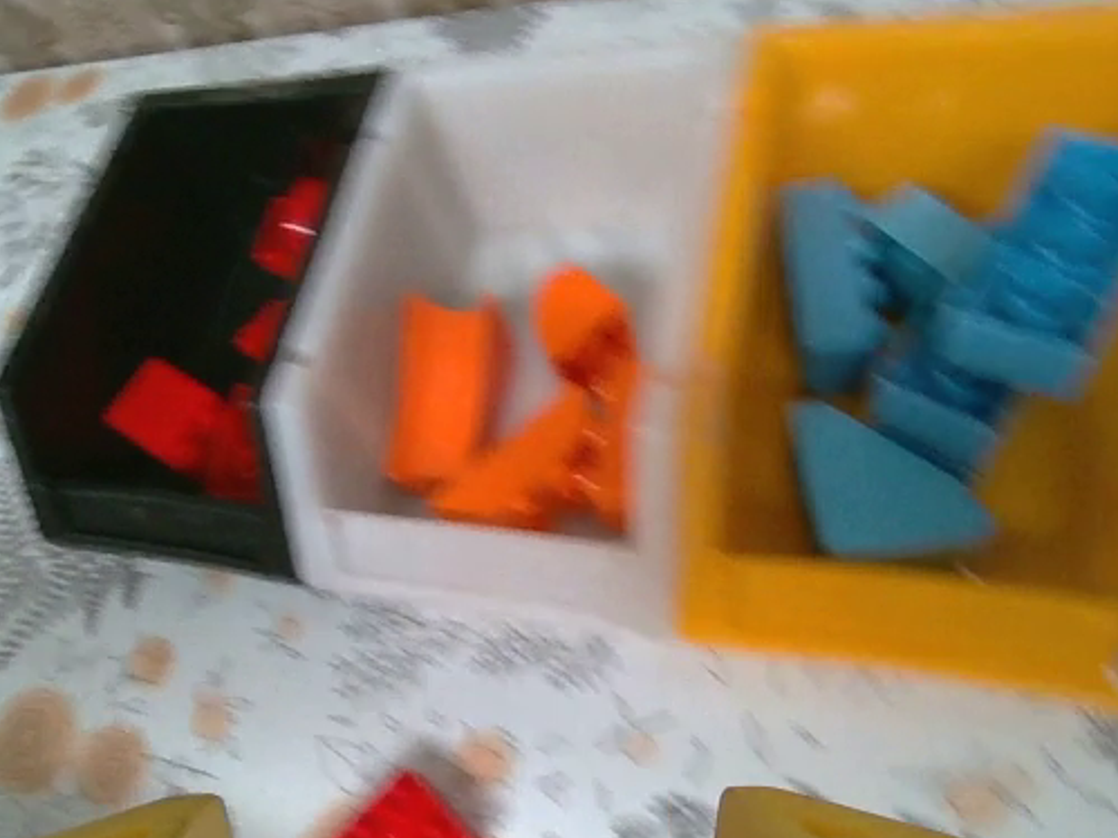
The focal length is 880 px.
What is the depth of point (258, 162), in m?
0.361
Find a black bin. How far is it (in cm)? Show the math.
Location: (155, 541)
Edges: (132, 550), (218, 87)
Size in the image = sqrt((218 - 132)^2 + (550 - 87)^2) = 471 px
Real size: about 18.2 cm
Depth = focal length * real size / size in the image = 880 * 18.2 / 471 = 34.0 cm
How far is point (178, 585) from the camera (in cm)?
34.3
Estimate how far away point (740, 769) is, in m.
0.252
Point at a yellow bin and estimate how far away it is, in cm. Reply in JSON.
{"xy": [861, 612], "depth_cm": 21.9}
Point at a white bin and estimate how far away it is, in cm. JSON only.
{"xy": [480, 175], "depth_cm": 33.7}
